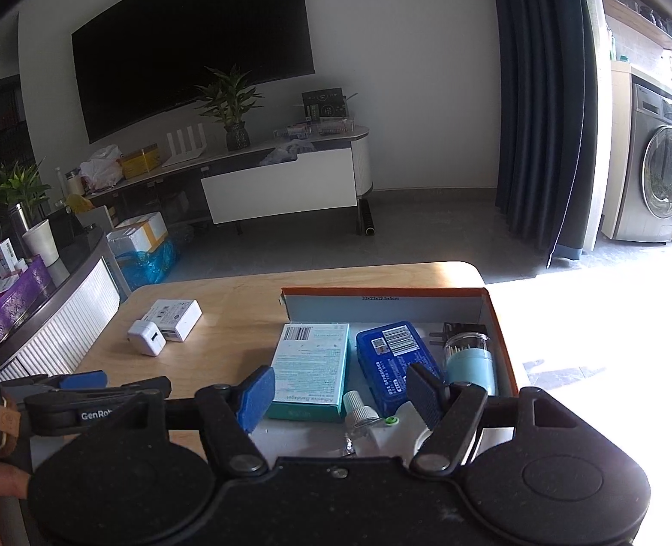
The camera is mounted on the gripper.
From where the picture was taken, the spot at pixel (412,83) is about 1280 mm away.
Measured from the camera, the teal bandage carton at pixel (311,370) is 271 mm away.
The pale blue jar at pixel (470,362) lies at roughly 237 mm from the camera.
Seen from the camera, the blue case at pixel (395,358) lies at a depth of 267 mm.
